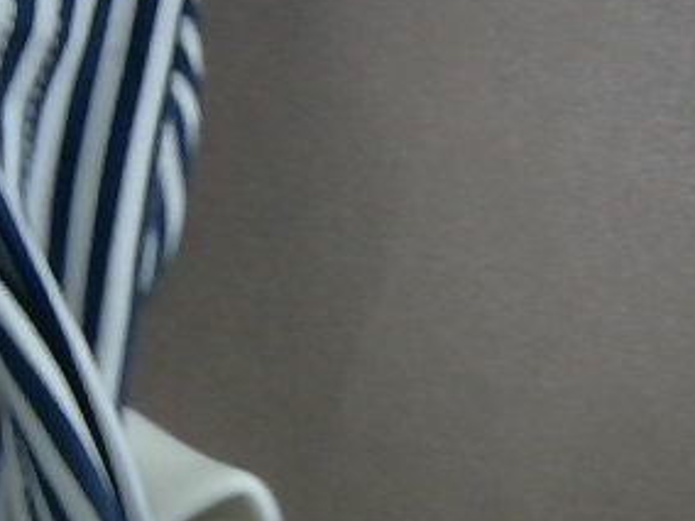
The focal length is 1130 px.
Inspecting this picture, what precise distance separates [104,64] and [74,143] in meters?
0.013

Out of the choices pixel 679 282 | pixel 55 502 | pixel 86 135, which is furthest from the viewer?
pixel 679 282

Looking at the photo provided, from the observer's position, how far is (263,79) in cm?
20.2

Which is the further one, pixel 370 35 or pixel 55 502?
pixel 370 35

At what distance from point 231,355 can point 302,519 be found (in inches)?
1.14

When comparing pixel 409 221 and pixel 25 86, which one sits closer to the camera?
pixel 25 86

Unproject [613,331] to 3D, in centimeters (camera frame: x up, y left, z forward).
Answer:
(-1.2, -4.6, 19.3)

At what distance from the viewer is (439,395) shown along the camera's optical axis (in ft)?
0.614

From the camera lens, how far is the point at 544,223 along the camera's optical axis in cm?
19.8

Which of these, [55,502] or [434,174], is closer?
[55,502]

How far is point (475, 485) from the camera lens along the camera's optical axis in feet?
0.600

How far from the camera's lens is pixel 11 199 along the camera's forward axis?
0.531ft

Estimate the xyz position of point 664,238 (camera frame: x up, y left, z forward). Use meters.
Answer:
(0.004, -0.057, 0.200)

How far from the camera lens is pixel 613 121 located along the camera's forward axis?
8.10 inches

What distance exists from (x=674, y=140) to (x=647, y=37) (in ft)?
0.070

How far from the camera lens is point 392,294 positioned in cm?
19.2

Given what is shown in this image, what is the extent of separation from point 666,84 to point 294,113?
0.070 metres

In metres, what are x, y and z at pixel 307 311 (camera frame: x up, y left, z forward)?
(-0.009, 0.007, 0.190)

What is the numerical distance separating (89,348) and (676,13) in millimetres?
125

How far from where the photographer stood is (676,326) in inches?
7.66

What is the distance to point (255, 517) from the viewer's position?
0.529 feet

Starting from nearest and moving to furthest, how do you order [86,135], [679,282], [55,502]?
[55,502] < [86,135] < [679,282]
